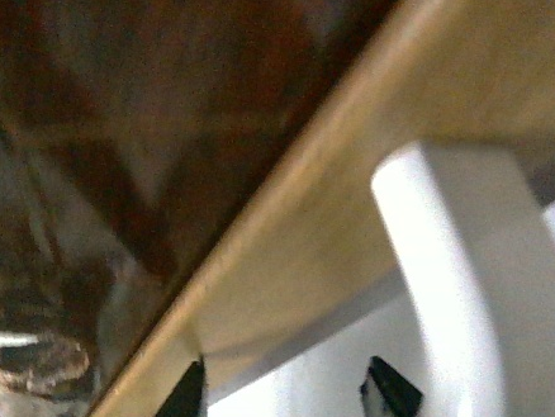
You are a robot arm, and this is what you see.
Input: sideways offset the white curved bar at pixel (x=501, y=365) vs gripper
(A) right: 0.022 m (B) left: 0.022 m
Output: A
